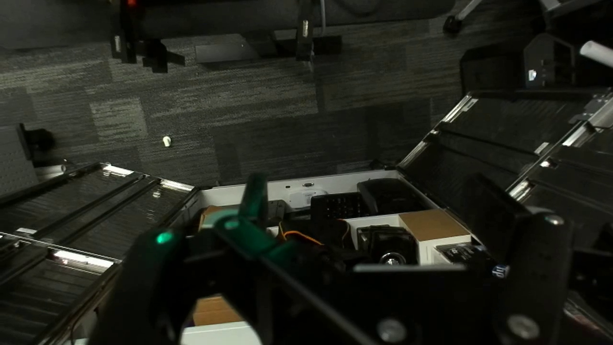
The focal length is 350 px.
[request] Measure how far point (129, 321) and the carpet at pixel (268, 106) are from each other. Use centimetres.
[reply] 110.7
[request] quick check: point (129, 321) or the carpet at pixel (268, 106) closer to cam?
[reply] point (129, 321)
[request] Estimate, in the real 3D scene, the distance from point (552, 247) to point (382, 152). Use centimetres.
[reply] 111.0
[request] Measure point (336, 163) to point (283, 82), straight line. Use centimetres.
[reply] 32.0
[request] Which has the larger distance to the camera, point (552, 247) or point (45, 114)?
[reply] point (45, 114)
